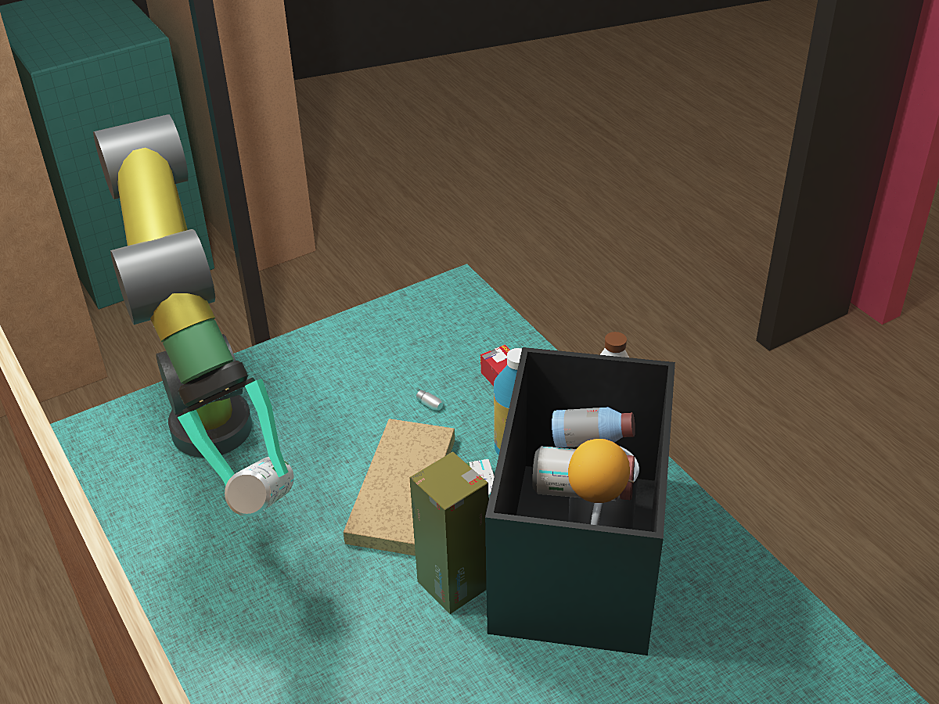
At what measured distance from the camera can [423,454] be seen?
1689mm

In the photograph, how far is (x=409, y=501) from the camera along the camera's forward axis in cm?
162.0

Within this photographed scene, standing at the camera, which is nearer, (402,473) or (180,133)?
(402,473)

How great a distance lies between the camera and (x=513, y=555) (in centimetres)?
137.6

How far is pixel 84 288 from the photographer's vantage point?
3.47m

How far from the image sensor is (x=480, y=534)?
1.46m

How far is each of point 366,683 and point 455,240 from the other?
2303 millimetres

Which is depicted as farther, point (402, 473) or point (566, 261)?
point (566, 261)

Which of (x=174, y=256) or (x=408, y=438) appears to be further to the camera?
(x=408, y=438)

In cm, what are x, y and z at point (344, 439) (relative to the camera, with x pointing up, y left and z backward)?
(-12.9, 18.5, -175.1)

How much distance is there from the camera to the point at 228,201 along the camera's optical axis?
277.4cm

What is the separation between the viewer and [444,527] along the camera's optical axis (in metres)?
1.40

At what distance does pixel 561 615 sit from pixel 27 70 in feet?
7.10

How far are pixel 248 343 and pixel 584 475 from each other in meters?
2.02

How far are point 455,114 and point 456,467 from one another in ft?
9.62

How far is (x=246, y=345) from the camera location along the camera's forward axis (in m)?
3.26

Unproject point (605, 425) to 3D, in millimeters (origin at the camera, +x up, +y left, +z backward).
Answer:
(-91, -168, -1467)
